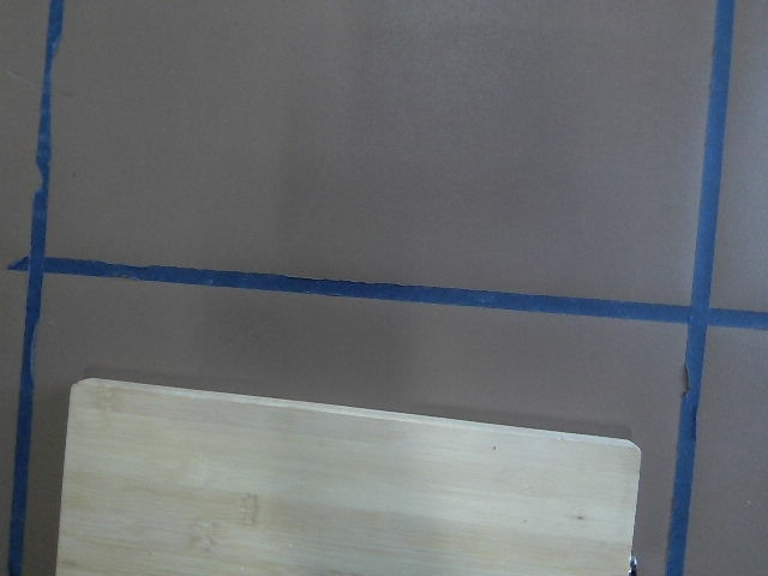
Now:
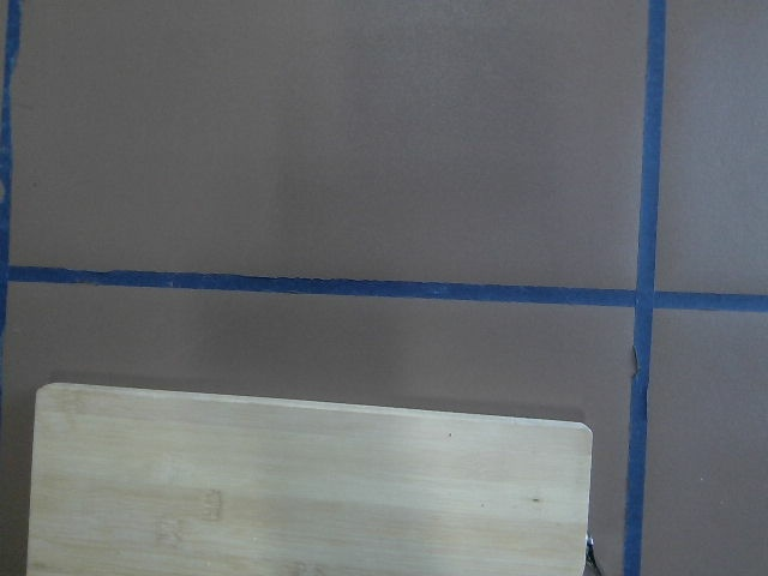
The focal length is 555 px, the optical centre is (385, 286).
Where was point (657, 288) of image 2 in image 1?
[712, 305]
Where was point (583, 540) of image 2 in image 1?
[627, 560]
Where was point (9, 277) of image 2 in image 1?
[44, 269]
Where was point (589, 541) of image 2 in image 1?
[633, 562]
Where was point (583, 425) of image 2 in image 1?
[631, 443]
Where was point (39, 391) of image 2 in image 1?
[74, 387]
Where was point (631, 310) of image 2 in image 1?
[684, 326]
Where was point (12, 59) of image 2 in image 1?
[53, 44]
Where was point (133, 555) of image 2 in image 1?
[165, 556]
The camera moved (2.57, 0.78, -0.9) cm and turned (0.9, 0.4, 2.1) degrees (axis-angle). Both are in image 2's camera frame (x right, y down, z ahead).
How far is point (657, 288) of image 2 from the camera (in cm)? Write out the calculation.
In image 1: (712, 305)
Lens distortion: small
Corrected for the turn = (712, 305) rotated by (-0.9, -0.4, -2.1) degrees = (708, 302)
Parallax in x = 708 − 657 = 51 px
Pixels from centre = 708 − 385 = 323 px
Depth = (focal length × move right − pixels from centre × move ahead) ÷ parallax = (555 × 2.57 − 323 × (-0.9)) ÷ 51 = (1426.35 − (-290.7)) ÷ 51 = 1717.05 ÷ 51 = 33.7 cm
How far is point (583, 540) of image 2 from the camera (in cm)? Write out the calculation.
In image 1: (627, 560)
Lens distortion: small
Corrected for the turn = (627, 560) rotated by (-0.9, -0.4, -2.1) degrees = (634, 561)
Parallax in x = 634 − 583 = 51 px
Pixels from centre = 634 − 385 = 249 px
Depth = (focal length × move right − pixels from centre × move ahead) ÷ parallax = (555 × 2.57 − 249 × (-0.9)) ÷ 51 = (1426.35 − (-224.1)) ÷ 51 = 1650.45 ÷ 51 = 32.4 cm
